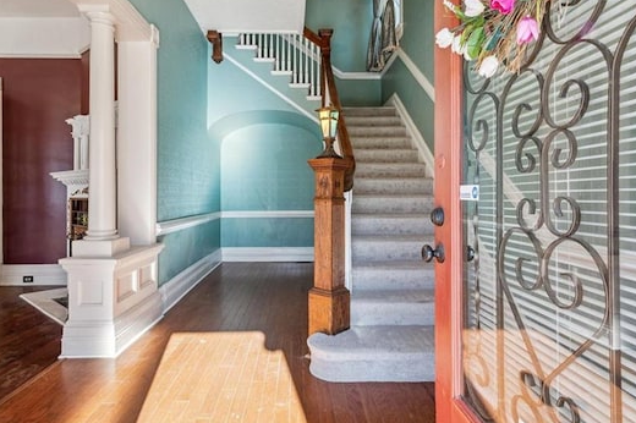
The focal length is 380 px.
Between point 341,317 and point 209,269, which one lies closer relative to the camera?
point 341,317

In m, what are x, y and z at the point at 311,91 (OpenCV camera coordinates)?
(-0.10, -1.67, 5.30)

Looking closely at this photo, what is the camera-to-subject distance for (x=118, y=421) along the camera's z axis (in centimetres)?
188

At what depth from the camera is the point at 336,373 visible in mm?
2305

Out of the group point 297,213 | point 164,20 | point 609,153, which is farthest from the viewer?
point 297,213

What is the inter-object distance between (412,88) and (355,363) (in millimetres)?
3366

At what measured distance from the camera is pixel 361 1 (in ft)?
22.1

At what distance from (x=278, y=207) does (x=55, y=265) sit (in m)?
3.22

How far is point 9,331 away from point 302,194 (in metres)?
4.26

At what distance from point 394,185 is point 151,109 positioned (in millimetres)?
2414

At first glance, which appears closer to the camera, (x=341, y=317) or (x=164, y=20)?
(x=341, y=317)

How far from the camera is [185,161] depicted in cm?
431

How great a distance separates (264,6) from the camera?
4.39 meters

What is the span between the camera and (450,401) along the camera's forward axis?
1.33 metres

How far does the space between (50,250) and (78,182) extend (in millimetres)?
1050

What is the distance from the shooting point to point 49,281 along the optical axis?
4779 mm

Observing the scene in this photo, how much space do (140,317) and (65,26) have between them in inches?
157

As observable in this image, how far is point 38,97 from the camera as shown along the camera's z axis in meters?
4.76

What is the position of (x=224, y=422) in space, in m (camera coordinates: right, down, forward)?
(-0.46, 1.03, 1.89)

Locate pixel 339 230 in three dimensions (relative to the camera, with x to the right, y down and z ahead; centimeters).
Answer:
(14, 13, 265)

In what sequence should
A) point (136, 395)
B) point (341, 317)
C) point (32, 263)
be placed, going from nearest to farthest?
point (136, 395), point (341, 317), point (32, 263)

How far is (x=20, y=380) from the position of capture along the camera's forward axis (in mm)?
2277

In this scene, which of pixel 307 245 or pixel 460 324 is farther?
pixel 307 245
